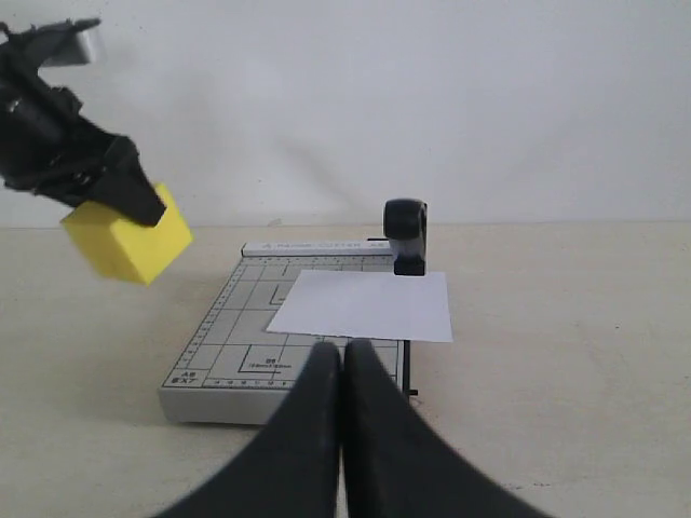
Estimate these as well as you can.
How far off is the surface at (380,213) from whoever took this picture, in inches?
27.5 in.
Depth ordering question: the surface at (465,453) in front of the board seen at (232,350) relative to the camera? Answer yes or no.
Yes.
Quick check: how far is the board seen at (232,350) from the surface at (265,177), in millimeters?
325 mm.
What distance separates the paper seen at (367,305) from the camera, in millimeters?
461 mm.
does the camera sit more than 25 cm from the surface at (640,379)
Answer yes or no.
Yes.
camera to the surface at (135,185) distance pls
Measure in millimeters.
353 mm.
